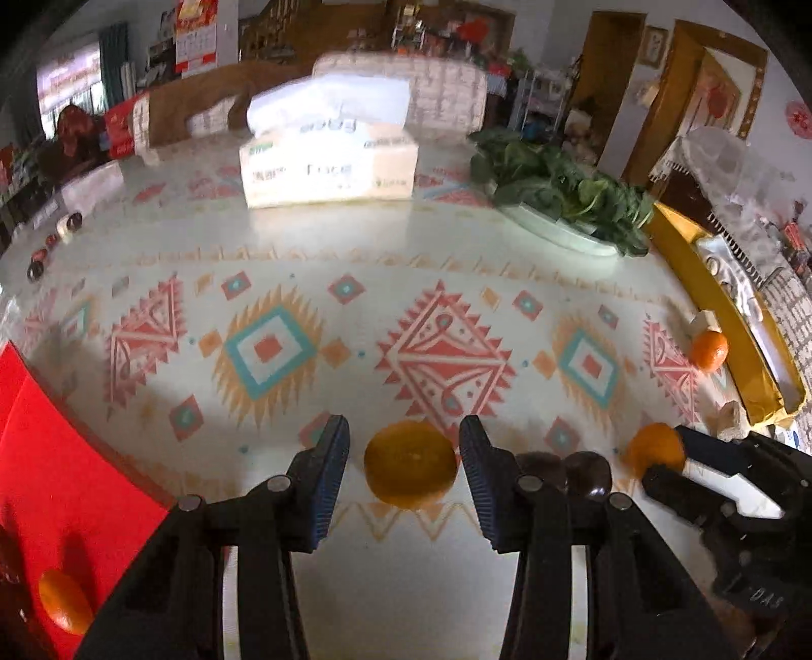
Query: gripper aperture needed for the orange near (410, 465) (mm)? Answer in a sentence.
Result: The orange near (410, 465) is approximately 32mm in width.
